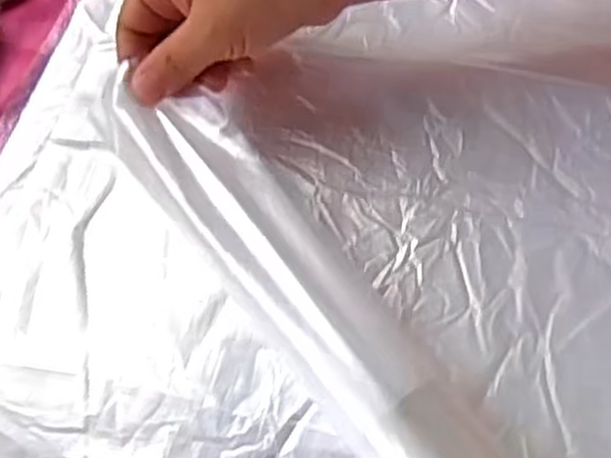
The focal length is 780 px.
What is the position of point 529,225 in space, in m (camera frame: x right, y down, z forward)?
(0.098, -0.001, 0.334)

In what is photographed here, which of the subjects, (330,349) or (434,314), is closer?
(330,349)

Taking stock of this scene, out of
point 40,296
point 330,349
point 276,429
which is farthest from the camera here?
point 40,296

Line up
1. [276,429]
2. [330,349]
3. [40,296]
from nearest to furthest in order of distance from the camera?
[330,349] → [276,429] → [40,296]

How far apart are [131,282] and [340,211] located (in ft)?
0.31

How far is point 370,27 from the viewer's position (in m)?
0.38

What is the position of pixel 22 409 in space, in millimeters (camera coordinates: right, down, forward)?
(-111, 70, 344)

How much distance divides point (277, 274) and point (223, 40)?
0.325 feet

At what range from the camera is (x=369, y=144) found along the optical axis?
362mm

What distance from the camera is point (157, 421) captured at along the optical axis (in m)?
0.33

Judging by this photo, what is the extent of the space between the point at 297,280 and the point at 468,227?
84 millimetres

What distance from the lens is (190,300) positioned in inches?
13.72

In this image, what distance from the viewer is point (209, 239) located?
323mm

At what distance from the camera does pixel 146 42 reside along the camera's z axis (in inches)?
13.73

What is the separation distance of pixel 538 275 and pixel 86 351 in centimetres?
19.2

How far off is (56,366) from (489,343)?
0.18 meters

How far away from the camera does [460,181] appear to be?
0.35m

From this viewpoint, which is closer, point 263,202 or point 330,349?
point 330,349

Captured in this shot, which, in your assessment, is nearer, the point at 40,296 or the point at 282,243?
the point at 282,243

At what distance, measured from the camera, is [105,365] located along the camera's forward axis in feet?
1.13

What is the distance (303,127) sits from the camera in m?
0.37

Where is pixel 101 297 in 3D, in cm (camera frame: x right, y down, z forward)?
(-8.6, 2.7, 35.7)

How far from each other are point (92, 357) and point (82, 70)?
14.4 centimetres
